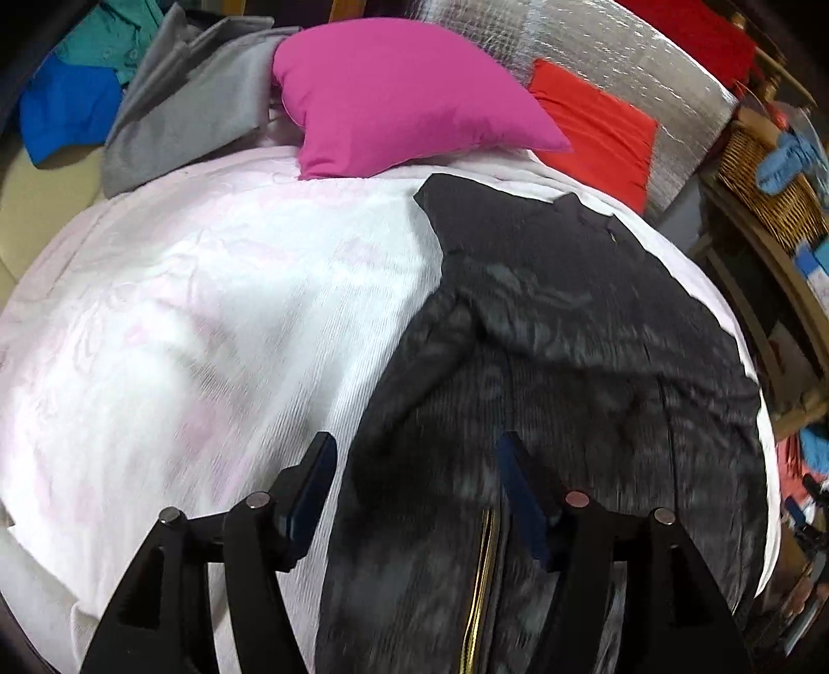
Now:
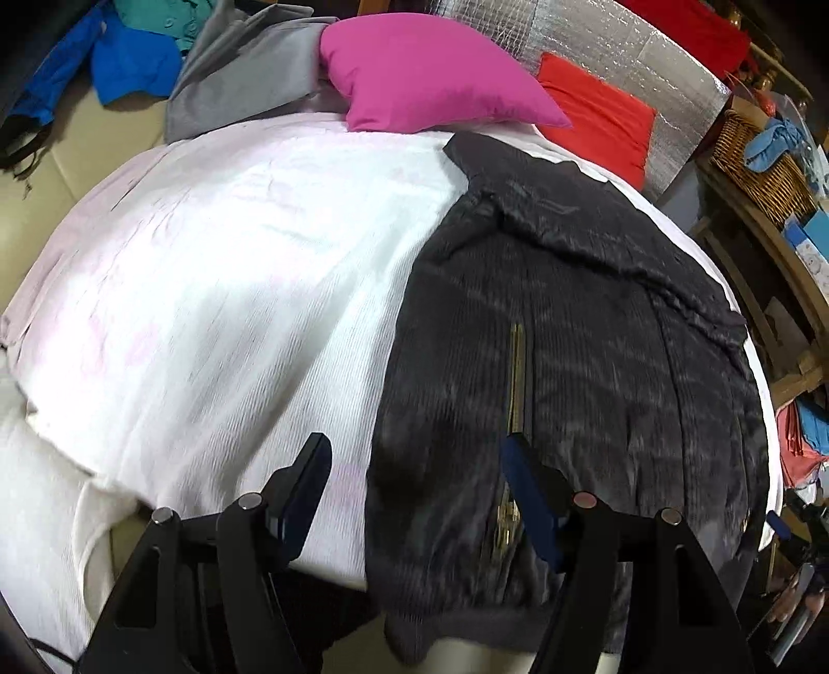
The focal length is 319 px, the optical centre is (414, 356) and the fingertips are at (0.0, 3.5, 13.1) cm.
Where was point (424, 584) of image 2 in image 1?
out of view
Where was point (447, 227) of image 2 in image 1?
[407, 362]
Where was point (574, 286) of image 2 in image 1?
[575, 415]
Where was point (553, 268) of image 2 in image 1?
[549, 393]
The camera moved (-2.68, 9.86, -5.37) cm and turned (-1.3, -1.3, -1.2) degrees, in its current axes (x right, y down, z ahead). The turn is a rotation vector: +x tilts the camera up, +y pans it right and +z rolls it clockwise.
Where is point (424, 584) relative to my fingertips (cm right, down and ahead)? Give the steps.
Match in image 1: out of view, so can't triangulate
Depth ≈ 12.7 cm
Right of the camera ≈ 0.5 cm
Down from the camera ≈ 11.2 cm
Offset = (right, down, depth) - fingertips = (0.5, 11.2, 12.7) - (0.0, 3.5, 13.1) = (0.5, 7.7, -0.4) cm
Would the fingertips close on that exact spot? no
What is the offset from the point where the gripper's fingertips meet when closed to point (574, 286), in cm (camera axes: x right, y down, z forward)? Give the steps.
Match in image 1: (575, 415)
Lens distortion: too large to triangulate
Depth ≈ 23.7 cm
Right of the camera ≈ 13.4 cm
Down from the camera ≈ -5.8 cm
Offset = (right, down, depth) - fingertips = (13.4, -5.8, 23.7) - (0.0, 3.5, 13.1) = (13.4, -9.3, 10.6) cm
Would the fingertips close on that exact spot? no
